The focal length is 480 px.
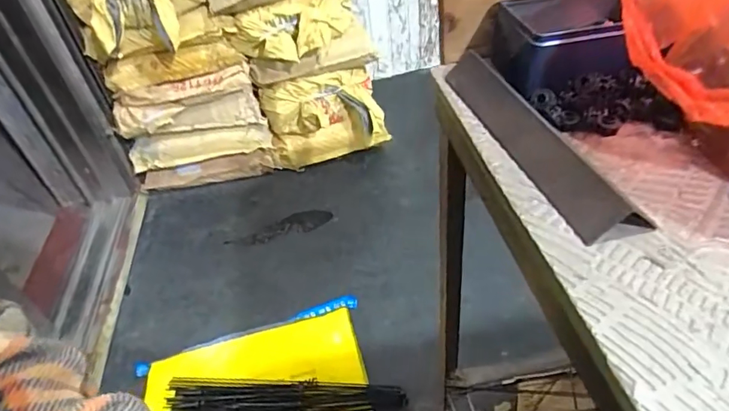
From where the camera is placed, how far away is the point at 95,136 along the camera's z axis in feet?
5.214

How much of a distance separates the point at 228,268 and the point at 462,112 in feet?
3.785

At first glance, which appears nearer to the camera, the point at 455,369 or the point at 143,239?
the point at 455,369

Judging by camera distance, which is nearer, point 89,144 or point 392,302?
point 392,302

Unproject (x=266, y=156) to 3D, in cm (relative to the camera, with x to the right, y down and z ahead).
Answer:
(-35.9, -18.1, 175.4)

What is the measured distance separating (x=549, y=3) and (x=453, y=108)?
0.158 metres

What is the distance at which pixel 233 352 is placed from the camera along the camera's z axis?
1.185 m

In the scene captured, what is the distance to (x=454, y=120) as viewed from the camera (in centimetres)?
45.1

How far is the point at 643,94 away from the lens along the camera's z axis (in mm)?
401

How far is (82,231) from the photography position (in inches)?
64.44

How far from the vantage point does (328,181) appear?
1.770 m

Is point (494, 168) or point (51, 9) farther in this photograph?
point (51, 9)

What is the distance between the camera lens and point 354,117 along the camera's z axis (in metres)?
1.694

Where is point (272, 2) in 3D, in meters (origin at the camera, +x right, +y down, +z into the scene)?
(-0.290, -0.635, 1.498)

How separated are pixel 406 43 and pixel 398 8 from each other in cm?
15.5

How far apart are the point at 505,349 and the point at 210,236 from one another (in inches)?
37.97

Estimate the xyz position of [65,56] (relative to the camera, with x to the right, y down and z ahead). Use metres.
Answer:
(-0.896, -0.446, 1.432)

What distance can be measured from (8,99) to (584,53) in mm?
1709

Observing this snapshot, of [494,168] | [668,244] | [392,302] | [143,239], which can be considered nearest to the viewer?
[668,244]

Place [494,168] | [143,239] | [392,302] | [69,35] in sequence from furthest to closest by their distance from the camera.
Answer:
[143,239]
[69,35]
[392,302]
[494,168]

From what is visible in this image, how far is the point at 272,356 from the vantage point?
1.153 m

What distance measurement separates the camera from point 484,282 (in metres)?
1.255

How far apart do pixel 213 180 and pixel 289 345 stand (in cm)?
85.5
